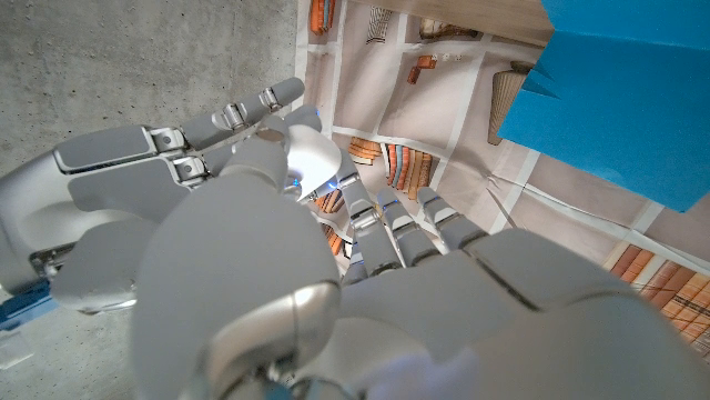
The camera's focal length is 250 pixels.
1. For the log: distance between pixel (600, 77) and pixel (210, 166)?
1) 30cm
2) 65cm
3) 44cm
3
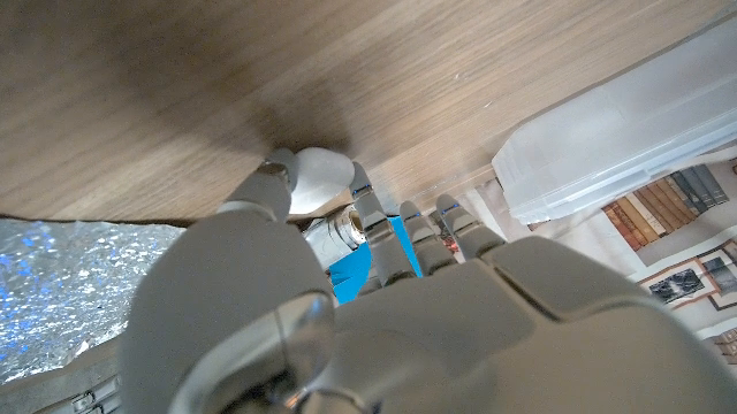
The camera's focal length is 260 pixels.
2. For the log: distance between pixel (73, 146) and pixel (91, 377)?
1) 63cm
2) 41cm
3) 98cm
3
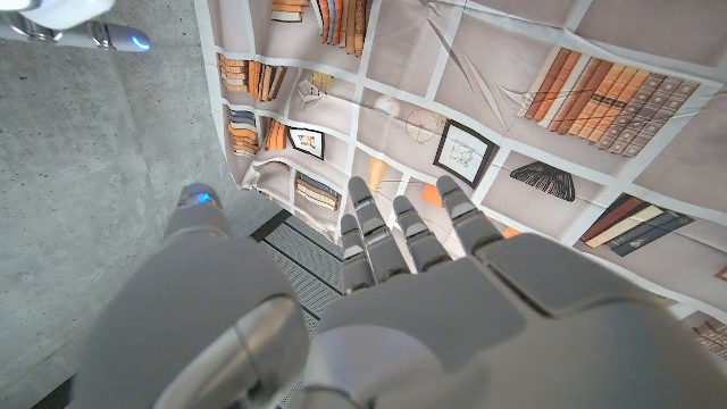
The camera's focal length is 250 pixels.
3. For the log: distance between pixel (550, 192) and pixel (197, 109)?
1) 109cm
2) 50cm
1
